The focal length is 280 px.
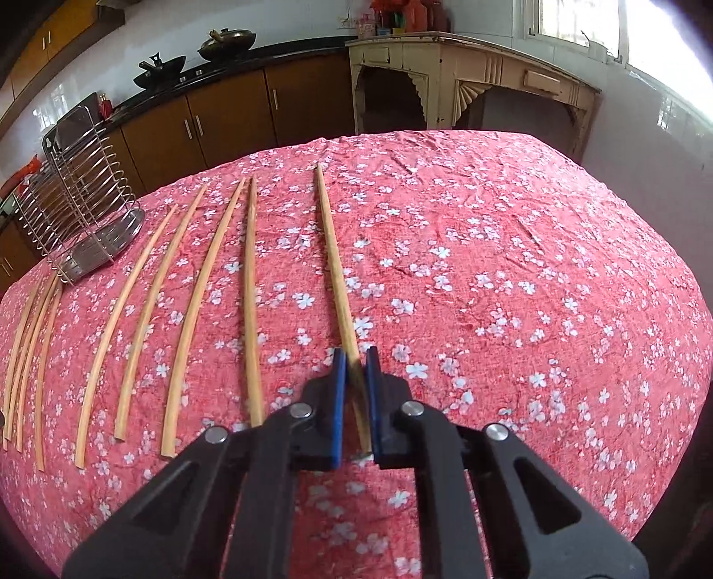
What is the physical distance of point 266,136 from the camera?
113.0 centimetres

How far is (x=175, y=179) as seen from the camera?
1088mm

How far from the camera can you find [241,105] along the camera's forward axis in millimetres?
959

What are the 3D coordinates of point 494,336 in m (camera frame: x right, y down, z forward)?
(0.075, 0.024, 0.134)

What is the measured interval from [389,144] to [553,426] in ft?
1.090

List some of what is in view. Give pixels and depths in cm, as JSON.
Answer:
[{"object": "worn cream side table", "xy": [468, 85], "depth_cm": 48.9}]

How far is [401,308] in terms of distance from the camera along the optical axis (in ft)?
0.487

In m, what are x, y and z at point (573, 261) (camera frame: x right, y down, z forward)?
(0.175, -0.024, 0.168)

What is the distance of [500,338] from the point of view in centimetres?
13.2

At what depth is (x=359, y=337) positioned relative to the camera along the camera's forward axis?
0.453ft

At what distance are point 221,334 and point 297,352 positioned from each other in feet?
0.159

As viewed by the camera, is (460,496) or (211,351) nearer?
(460,496)

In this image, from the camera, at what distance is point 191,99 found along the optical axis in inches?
32.87

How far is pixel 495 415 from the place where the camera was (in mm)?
106

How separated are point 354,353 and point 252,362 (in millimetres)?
50

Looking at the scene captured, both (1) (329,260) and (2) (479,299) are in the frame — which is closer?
(2) (479,299)

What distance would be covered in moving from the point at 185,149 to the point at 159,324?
1.304 meters
